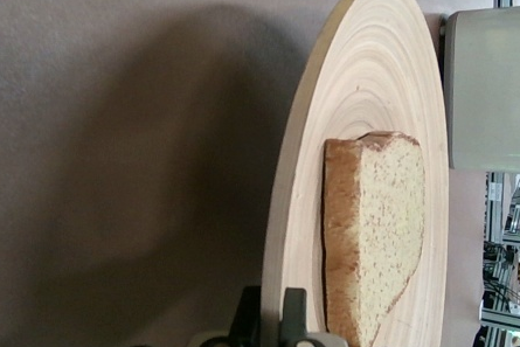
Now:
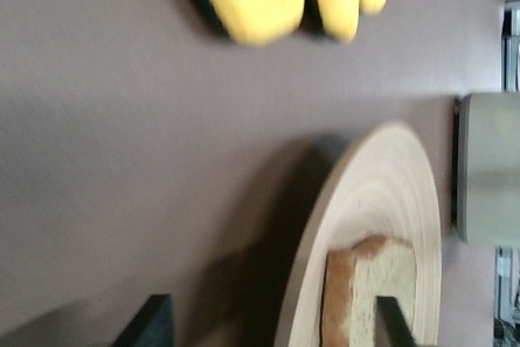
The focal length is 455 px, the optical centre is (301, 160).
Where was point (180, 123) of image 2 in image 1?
[99, 39]
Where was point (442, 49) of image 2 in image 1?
out of view
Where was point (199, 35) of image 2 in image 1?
out of view
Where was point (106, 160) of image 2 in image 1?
[4, 81]
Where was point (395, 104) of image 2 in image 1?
hidden
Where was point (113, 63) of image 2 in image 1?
out of view
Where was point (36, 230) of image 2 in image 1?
out of view
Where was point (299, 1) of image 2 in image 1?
out of view
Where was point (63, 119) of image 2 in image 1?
out of view
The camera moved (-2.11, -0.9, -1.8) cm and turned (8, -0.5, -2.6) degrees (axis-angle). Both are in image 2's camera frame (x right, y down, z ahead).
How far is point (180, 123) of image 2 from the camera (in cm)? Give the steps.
Match in image 1: (99, 39)
Lens distortion: small
Corrected for the turn = (99, 39) rotated by (-8, 0.5, 2.6) degrees = (113, 97)
Disparity in x = 113 − 180 = -67 px
Pixels from centre = 113 − 301 = -188 px
Depth = (focal length × move right − pixels from centre × move ahead) ÷ disparity = (455 × (-2.11) − (-188) × (-1.8)) ÷ (-67) = (-960.05 − 338.4) ÷ (-67) = -1298.45 ÷ (-67) = 19.4 cm
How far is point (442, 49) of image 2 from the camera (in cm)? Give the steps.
Match in image 1: out of view, so can't triangulate
Estimated depth ≈ 62.3 cm
